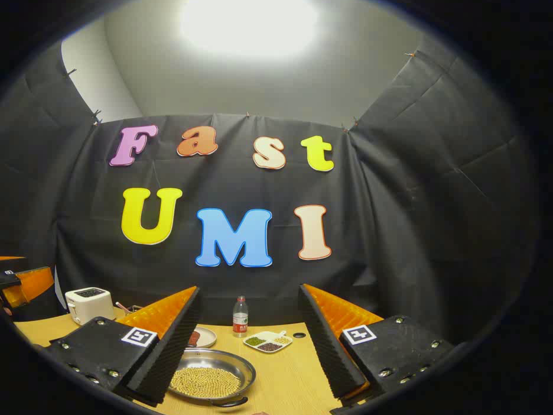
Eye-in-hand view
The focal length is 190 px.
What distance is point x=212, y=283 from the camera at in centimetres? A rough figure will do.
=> 76
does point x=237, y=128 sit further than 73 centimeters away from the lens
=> yes
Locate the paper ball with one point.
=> not in view
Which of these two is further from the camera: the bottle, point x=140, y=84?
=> point x=140, y=84
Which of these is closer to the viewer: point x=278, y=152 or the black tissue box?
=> not visible
